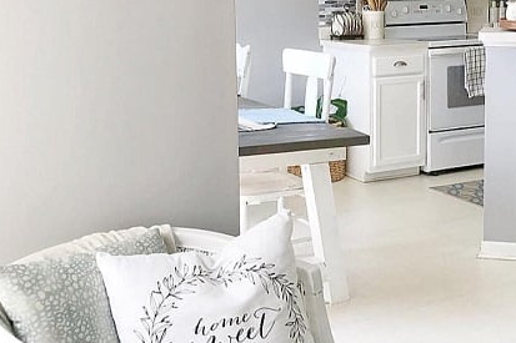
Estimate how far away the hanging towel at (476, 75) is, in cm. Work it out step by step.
Edge pixels: (474, 46), (474, 98)
True size ≈ 34.5 cm
Apparent size = 98 − 46 = 52 px
Focal length ≈ 890 px
Distance = focal length × true size / apparent size = 890 × 34.5 / 52 = 590.5 cm
